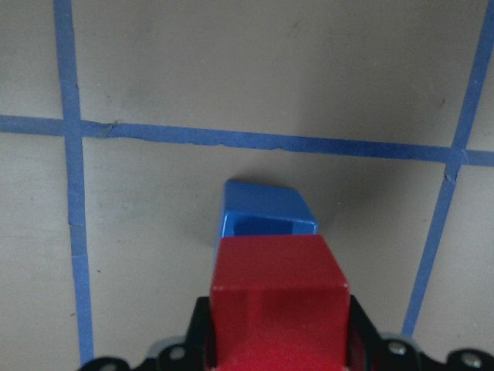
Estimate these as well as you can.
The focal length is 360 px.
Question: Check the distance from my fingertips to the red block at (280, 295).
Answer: 42 millimeters.

